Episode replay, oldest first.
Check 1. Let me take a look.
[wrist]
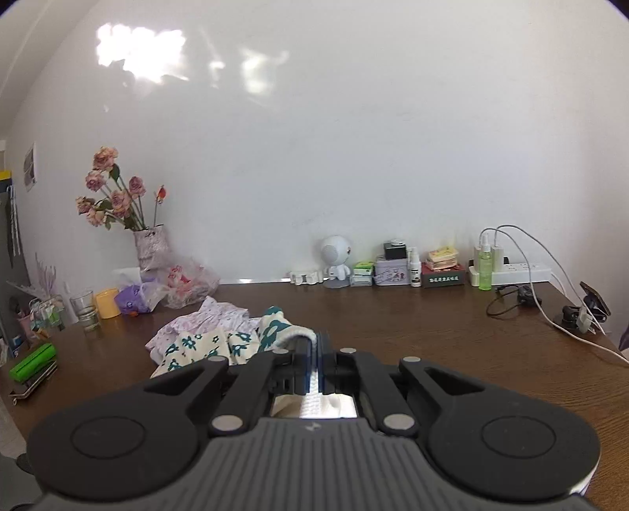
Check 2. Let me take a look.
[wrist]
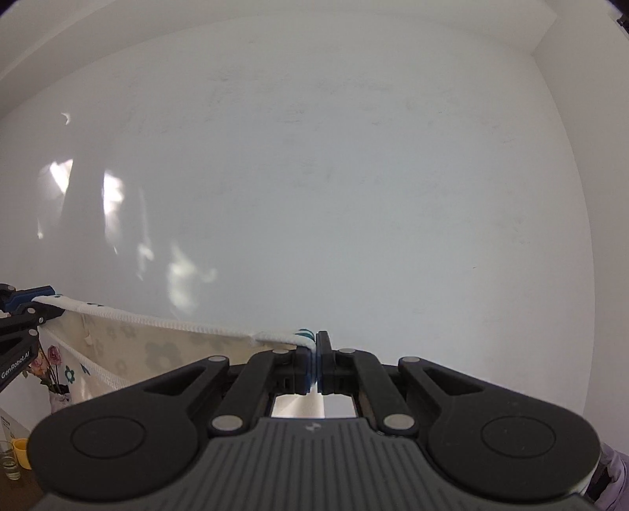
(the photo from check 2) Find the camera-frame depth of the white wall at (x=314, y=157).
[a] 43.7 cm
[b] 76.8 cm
[b] 76.8 cm
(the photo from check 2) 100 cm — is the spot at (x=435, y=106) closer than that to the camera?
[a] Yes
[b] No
[a] Yes
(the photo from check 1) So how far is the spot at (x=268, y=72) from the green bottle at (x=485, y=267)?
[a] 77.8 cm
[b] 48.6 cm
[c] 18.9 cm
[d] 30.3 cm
[a] 77.8 cm
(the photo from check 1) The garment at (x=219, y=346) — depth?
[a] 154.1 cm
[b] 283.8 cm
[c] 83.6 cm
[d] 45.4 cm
[d] 45.4 cm
